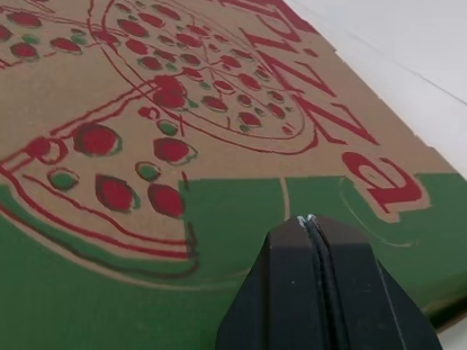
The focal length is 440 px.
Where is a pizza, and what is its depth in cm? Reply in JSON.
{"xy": [208, 82], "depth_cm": 15.2}
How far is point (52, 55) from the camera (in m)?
0.124
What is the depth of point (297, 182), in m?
0.132
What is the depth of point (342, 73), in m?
0.220
